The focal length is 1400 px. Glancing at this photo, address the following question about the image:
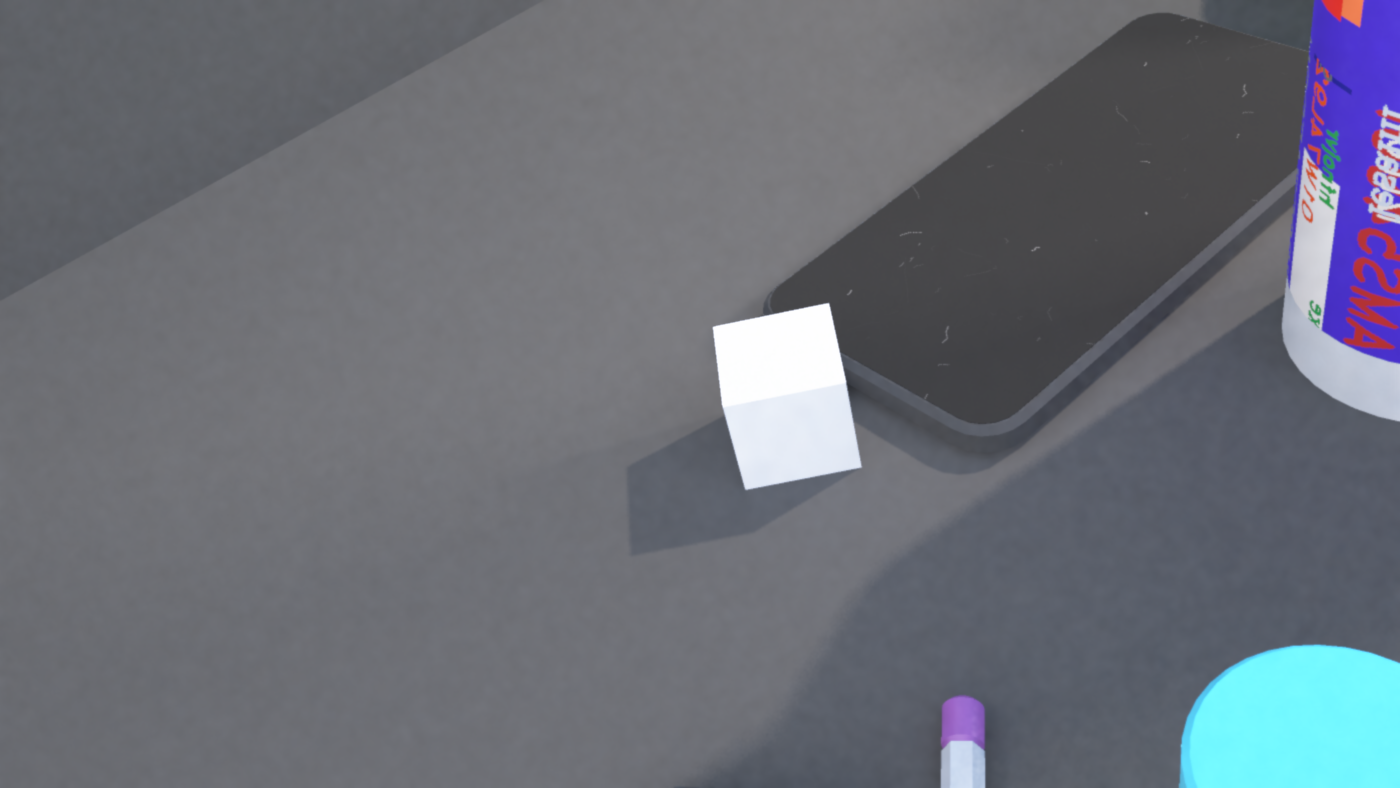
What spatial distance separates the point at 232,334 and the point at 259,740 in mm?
137

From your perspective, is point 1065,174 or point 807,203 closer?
point 1065,174

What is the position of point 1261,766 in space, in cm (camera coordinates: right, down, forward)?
(6.7, 4.4, 16.7)

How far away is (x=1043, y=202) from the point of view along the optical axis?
33.3 centimetres

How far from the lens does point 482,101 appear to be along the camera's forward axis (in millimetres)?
440

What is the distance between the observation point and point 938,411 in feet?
0.958

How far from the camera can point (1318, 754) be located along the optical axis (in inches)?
6.55

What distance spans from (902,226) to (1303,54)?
114mm

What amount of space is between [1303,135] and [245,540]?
23.8cm

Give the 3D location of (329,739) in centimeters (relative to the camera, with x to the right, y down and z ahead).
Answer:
(-7.2, 6.7, 27.3)

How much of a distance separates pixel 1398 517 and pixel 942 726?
0.313 ft

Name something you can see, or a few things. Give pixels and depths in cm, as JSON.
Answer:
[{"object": "block", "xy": [786, 397], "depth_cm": 28.1}]

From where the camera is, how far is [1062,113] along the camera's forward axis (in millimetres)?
358

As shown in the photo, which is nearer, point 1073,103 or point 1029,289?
point 1029,289

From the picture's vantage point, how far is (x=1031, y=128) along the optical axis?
35.6cm

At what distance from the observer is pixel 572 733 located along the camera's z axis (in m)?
0.262

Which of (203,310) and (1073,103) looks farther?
(203,310)

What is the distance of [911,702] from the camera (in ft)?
0.827
